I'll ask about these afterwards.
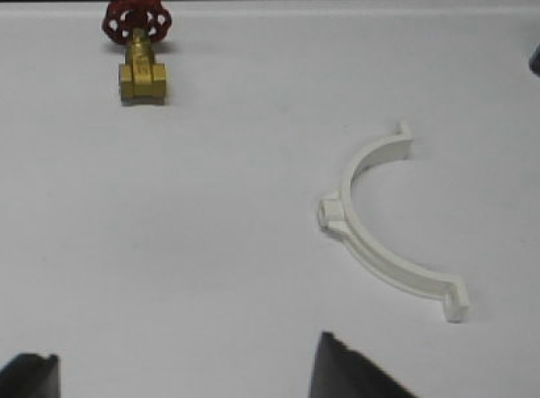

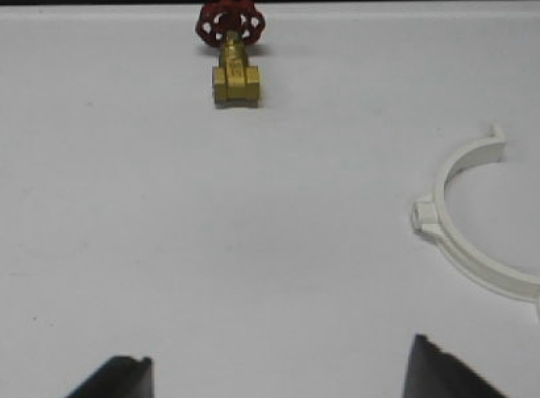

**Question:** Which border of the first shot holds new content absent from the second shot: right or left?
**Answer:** right

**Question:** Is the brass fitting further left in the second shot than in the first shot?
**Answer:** no

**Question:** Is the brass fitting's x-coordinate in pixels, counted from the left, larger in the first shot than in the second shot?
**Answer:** no

